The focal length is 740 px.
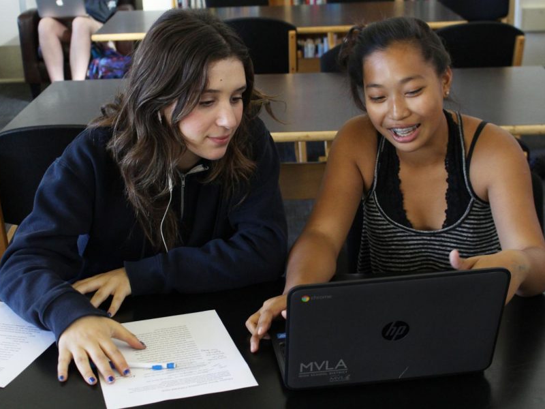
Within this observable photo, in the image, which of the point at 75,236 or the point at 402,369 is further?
the point at 75,236

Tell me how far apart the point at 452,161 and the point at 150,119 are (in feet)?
2.09

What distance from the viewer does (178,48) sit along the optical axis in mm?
1261

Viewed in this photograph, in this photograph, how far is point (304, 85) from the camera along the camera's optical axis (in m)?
2.68

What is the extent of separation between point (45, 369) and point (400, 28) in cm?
94

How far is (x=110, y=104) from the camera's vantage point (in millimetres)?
1432

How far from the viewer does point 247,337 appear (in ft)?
3.74

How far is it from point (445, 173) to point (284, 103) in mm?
1002

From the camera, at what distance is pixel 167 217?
4.68 feet

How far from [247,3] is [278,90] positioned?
2125 millimetres

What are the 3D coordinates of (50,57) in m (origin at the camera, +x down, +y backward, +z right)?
(-0.99, -4.96, -1.49)

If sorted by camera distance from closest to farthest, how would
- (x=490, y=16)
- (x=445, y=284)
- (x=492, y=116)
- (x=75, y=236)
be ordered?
(x=445, y=284), (x=75, y=236), (x=492, y=116), (x=490, y=16)

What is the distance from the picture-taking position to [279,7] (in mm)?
4145

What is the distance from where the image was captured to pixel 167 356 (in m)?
1.08

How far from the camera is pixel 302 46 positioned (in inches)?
158

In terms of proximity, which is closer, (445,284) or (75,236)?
(445,284)

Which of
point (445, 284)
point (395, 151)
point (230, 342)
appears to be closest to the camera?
point (445, 284)

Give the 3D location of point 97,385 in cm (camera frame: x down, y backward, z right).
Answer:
(25, -102, -24)

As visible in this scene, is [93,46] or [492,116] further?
[93,46]

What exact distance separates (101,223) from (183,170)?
0.19 meters

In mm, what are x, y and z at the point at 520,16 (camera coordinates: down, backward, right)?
(-1310, -5174, 1733)

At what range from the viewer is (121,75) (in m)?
4.30

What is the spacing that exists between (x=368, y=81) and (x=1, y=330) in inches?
33.0
